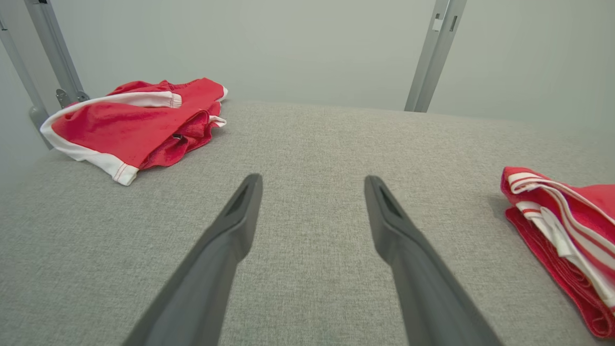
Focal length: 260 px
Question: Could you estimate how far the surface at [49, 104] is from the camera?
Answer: 68.7 centimeters

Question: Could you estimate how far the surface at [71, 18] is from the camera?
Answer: 62.4 centimeters

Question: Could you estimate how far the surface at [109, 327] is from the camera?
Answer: 15.4 centimeters

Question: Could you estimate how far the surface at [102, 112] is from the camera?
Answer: 28.7 centimeters

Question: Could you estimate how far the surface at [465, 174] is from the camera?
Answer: 29.1 centimeters

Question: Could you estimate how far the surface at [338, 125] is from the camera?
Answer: 37.2 centimeters

